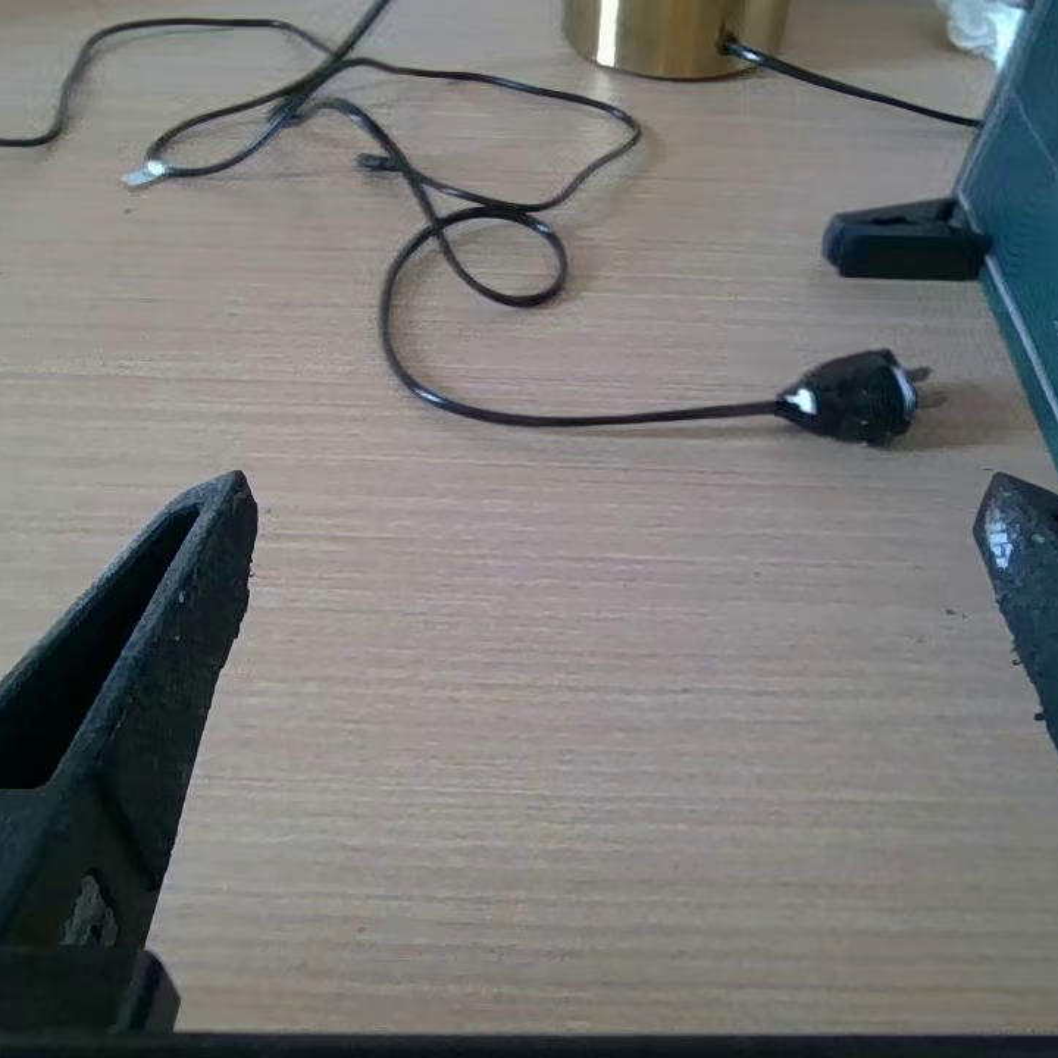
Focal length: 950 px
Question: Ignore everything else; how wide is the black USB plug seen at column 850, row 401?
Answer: About 4 centimeters.

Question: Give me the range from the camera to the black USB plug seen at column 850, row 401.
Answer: About 34 centimeters.

